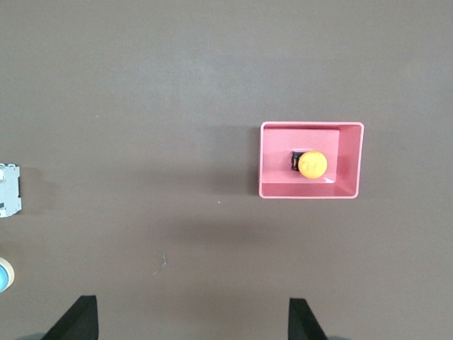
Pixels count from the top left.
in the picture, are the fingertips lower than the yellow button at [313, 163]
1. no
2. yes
2
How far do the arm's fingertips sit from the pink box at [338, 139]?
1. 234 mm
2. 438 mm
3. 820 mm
2
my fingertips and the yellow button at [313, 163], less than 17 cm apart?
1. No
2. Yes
1
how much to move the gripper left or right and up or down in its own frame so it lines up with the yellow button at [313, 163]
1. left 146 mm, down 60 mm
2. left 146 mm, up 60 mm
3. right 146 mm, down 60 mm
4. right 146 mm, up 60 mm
4
